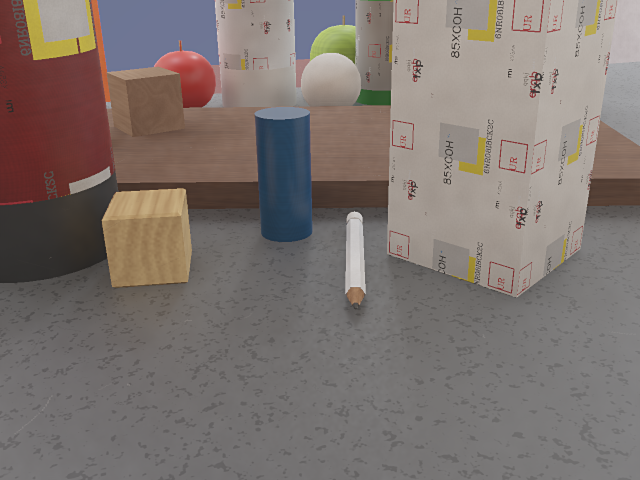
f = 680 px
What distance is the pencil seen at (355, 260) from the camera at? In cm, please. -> Close to 32.5cm.
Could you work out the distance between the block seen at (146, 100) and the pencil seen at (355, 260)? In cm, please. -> I get 26.1cm.
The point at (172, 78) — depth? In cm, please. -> It's about 51.3cm away.
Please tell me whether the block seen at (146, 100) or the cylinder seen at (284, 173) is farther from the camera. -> Farther: the block
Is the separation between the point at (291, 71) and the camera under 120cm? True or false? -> true
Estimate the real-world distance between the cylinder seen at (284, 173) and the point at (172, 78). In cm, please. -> 20.6cm
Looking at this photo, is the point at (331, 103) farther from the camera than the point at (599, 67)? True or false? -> true
